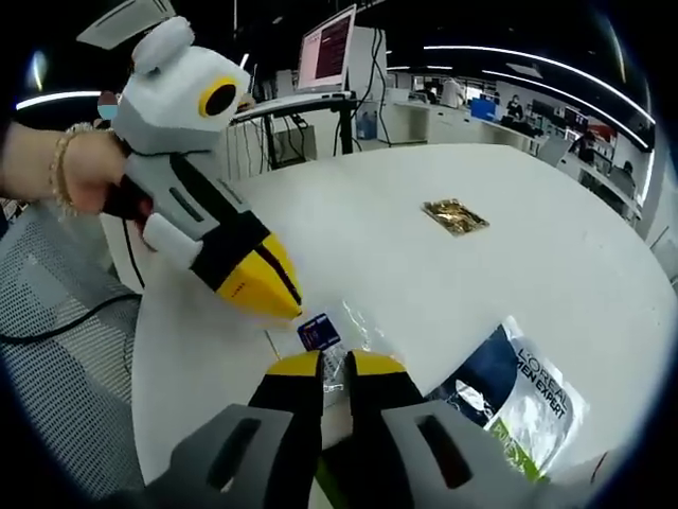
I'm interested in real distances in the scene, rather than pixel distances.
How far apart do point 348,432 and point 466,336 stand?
3.75 inches

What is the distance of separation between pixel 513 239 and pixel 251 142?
175.9cm

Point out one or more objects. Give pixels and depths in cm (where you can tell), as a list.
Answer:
- small clear sachet (338, 341)
- gold foil packet (453, 216): 23.1 cm

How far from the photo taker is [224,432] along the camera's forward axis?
0.139 ft

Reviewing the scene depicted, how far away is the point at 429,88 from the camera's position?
3.650 metres

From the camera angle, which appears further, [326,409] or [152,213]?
[326,409]

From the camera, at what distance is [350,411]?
0.322 feet

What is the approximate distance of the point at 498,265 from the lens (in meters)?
0.169

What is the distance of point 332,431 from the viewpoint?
90 mm

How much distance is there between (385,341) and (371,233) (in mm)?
115

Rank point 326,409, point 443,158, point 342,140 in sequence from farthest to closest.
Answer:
point 342,140 > point 443,158 > point 326,409

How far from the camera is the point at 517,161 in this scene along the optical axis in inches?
18.40

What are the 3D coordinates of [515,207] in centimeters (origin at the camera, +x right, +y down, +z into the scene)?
(27.0, -7.2, 25.2)

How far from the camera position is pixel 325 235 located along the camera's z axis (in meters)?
0.220

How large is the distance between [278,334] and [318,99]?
17.99 inches

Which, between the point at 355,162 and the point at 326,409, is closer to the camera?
the point at 326,409

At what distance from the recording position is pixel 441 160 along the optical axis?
406 millimetres

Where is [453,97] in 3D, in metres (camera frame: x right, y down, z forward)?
(2.372, -3.181, 3.208)
